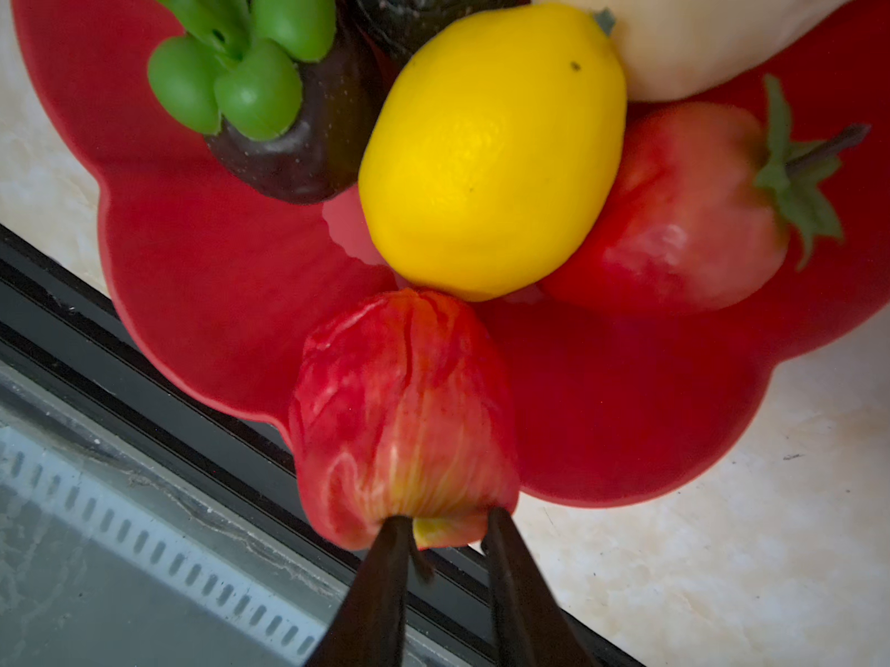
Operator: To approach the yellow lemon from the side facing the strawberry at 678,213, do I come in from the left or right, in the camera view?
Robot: Right.
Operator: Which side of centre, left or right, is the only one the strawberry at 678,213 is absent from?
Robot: Left.
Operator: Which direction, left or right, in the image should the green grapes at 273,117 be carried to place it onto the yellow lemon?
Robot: Right.
